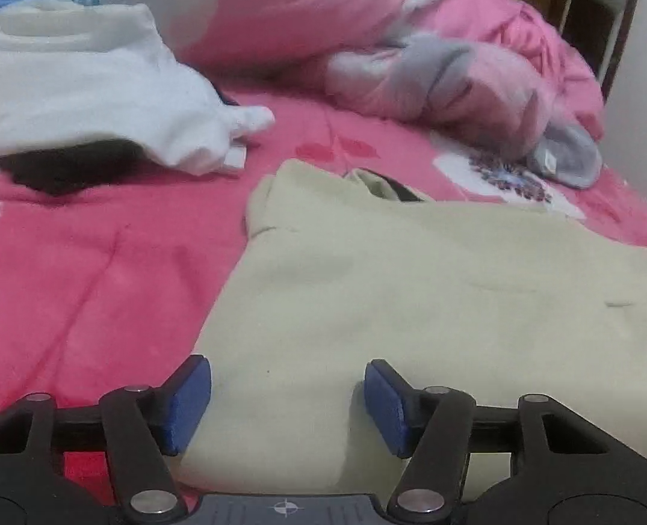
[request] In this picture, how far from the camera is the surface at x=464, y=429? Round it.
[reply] 8 cm
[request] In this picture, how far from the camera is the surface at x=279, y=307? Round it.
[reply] 17 cm
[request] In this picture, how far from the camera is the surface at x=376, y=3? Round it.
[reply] 56 cm
